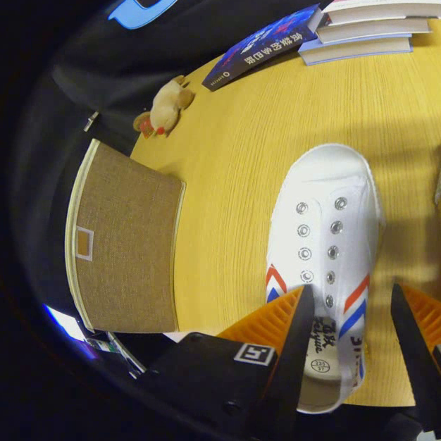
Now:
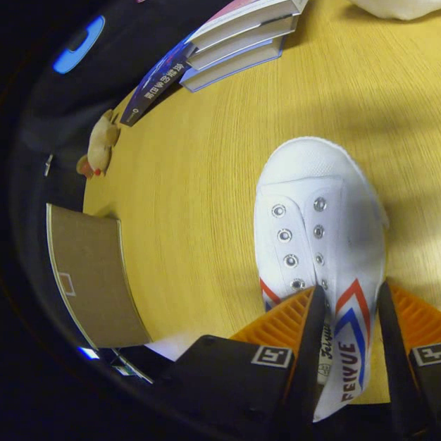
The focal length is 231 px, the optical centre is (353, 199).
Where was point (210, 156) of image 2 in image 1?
[346, 124]
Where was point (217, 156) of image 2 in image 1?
[356, 125]
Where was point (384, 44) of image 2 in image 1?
out of view
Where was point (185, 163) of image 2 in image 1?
[307, 128]
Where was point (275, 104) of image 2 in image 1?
[422, 91]
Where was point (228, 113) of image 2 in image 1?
[365, 89]
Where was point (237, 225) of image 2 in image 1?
[385, 195]
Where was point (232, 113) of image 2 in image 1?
[371, 90]
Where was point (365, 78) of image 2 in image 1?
out of view
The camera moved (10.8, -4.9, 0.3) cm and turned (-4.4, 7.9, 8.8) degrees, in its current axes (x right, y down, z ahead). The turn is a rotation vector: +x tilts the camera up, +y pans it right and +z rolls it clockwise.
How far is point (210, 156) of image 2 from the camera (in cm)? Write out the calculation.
Same point in image 1: (346, 124)
Lens distortion: too large to triangulate
Depth by eye ≈ 22.3 cm
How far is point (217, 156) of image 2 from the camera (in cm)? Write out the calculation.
Same point in image 1: (356, 125)
Lens distortion: too large to triangulate
Depth by eye ≈ 22.0 cm
